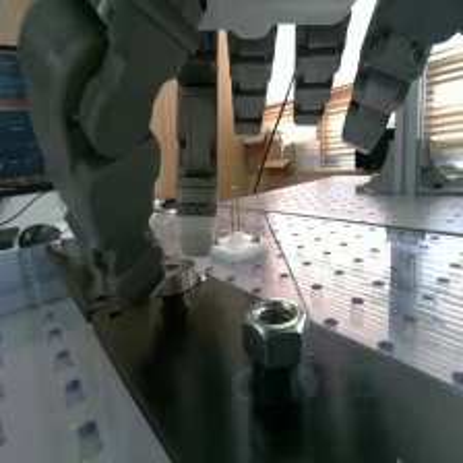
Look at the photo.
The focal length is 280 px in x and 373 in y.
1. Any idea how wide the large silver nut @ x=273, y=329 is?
1.8 cm or so.
